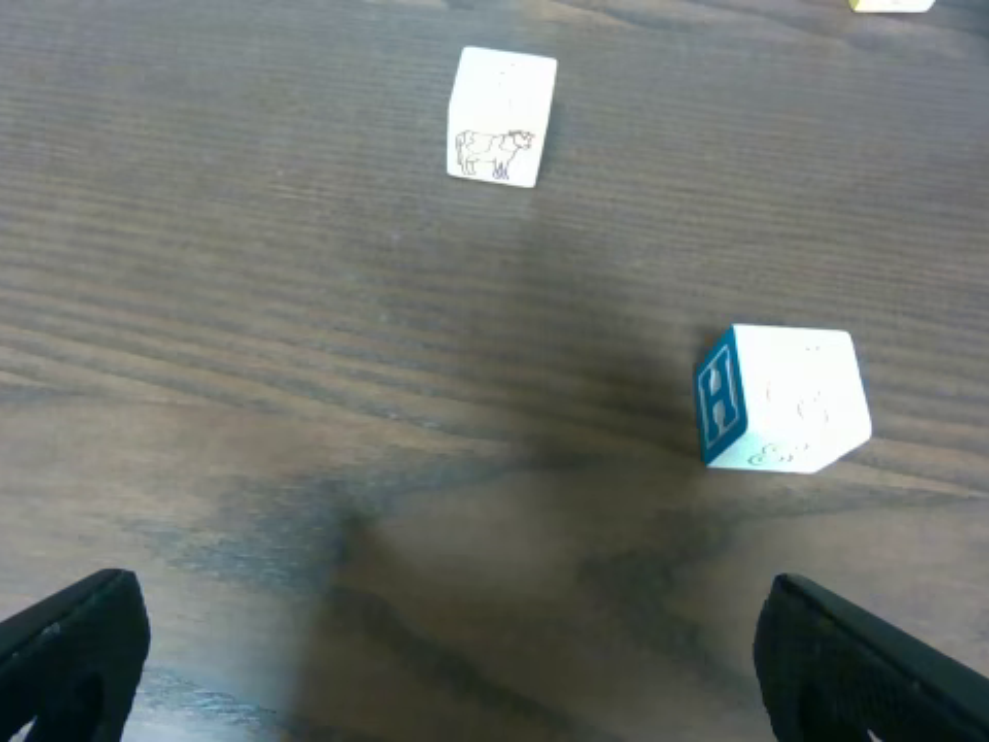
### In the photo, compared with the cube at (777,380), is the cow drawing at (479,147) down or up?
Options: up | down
up

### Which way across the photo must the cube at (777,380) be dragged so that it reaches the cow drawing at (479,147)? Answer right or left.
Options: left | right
left

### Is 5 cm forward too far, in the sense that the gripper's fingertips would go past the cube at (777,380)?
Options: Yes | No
No

